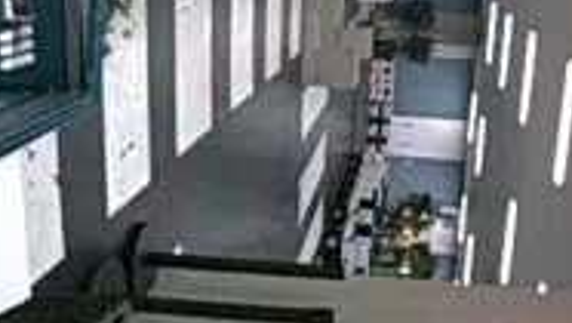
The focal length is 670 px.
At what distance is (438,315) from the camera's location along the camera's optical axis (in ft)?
9.477

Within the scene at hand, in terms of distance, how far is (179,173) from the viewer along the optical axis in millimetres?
3414

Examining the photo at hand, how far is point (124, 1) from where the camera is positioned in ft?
8.502

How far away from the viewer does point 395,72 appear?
13.513 meters

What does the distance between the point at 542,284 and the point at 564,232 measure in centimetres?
94.9

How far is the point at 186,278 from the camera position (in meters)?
3.318

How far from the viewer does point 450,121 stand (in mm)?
13365

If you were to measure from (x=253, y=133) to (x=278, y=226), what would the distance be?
1464 millimetres

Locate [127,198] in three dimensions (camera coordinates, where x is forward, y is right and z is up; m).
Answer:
(2.846, -0.625, -0.142)

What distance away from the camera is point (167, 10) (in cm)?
302.8

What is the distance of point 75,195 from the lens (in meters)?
2.407

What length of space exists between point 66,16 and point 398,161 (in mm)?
13567

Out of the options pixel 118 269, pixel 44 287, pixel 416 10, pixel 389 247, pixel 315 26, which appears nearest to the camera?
pixel 44 287

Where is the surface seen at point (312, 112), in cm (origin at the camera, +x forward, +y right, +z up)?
(749.9, 31.7, 56.0)

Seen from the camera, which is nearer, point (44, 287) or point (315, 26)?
point (44, 287)

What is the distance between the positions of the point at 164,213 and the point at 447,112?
427.42 inches

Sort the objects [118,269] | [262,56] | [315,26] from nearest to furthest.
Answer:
[118,269] < [262,56] < [315,26]

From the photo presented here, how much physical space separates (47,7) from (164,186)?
111.48 inches

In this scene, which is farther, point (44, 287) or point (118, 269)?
point (118, 269)

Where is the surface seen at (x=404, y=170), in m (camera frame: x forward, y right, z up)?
(13.772, 2.496, -0.184)

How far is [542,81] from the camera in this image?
7.370 meters

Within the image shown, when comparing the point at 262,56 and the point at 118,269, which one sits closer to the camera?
the point at 118,269

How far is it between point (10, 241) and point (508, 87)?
9653 mm
